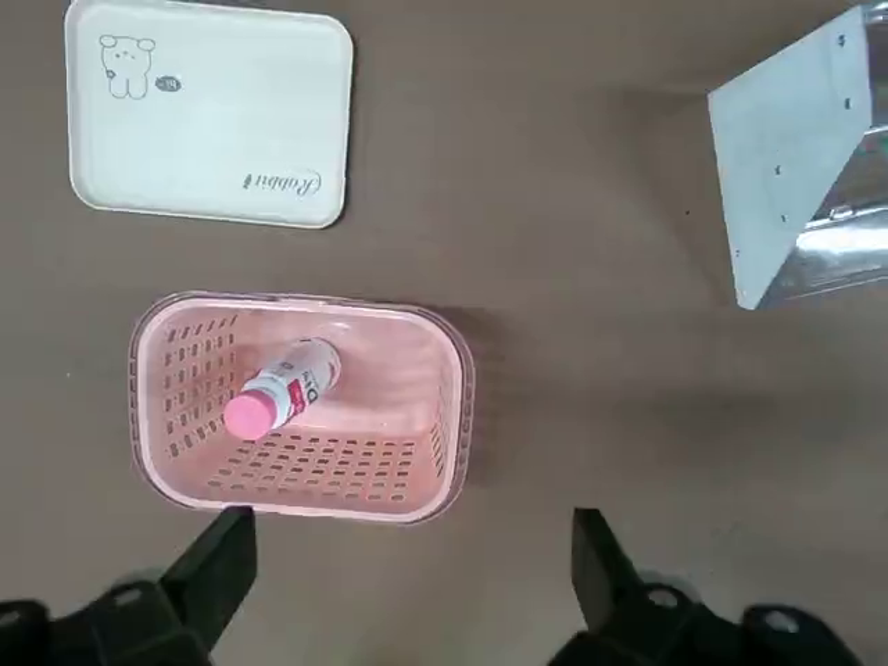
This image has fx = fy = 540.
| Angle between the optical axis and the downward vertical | 9 degrees |
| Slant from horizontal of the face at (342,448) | 82 degrees |
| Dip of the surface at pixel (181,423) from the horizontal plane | 84 degrees |
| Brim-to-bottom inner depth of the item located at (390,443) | 0.17 m |
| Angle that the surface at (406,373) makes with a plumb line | 88 degrees |
